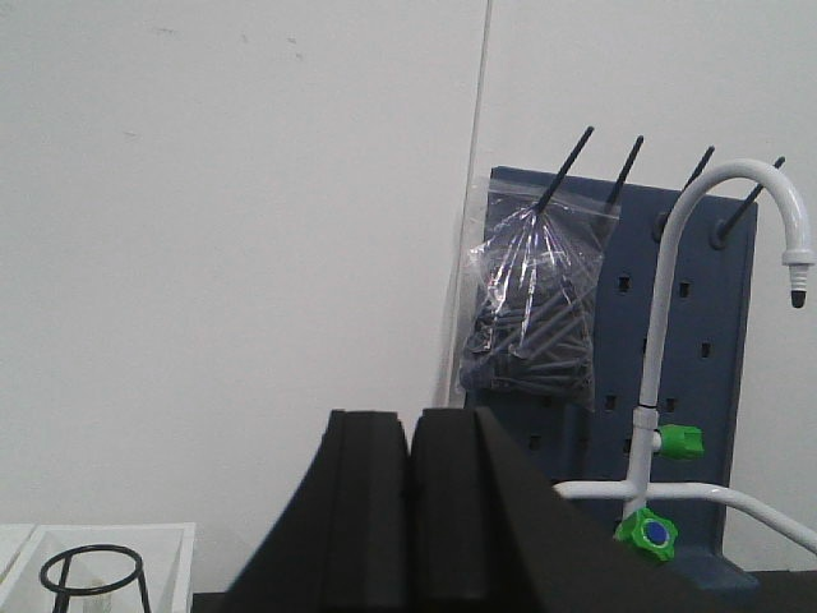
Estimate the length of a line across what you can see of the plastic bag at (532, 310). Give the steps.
Actual span ≈ 23.4 cm
Opposite edges: (521, 390), (547, 203)
Span in pixels = √((547 - 521)² + (390 - 203)²) = 189 px
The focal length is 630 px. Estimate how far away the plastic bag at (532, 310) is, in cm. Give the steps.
Depth = focal length · actual span / span in pixels = 630 · 23.4 / 189 = 78.0 cm
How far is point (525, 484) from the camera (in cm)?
8.8
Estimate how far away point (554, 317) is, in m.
0.757
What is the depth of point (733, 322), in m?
0.882
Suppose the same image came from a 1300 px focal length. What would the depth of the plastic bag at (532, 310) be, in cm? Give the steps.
Depth = focal length · actual span / span in pixels = 1300 · 23.4 / 189 = 161.0 cm
